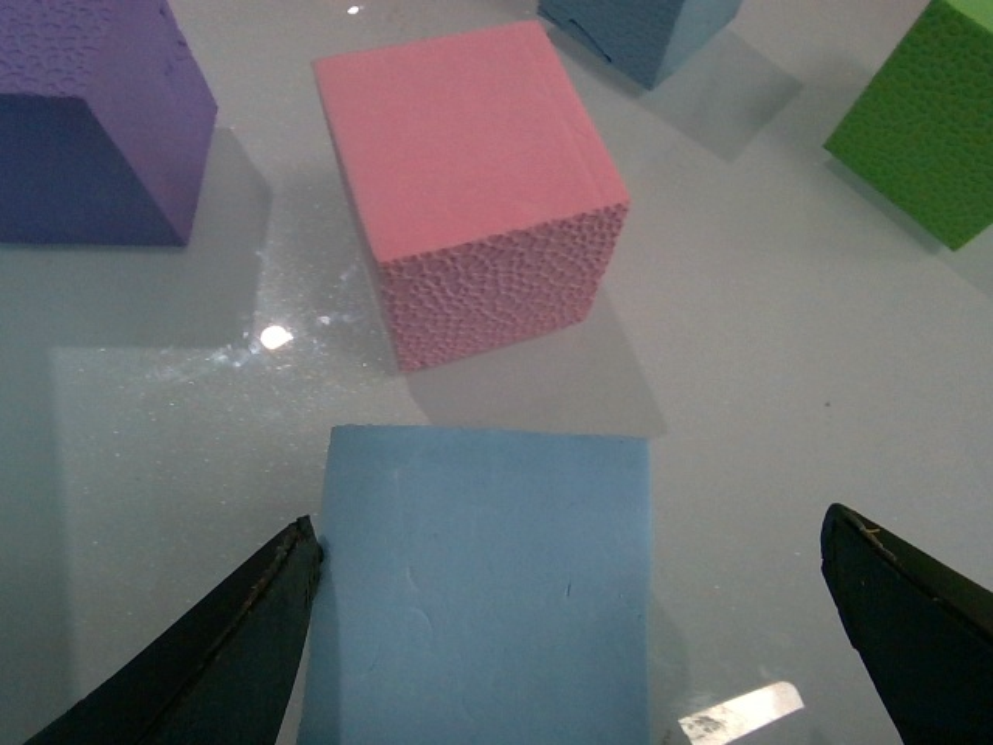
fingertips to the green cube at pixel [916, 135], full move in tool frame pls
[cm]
13.0 centimetres right, 3.8 centimetres up and 13.8 centimetres forward.
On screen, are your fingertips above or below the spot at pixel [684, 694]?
Above.
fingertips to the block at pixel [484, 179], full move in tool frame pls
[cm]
1.1 centimetres left, 3.9 centimetres up and 6.5 centimetres forward.
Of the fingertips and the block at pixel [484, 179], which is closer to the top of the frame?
The block at pixel [484, 179].
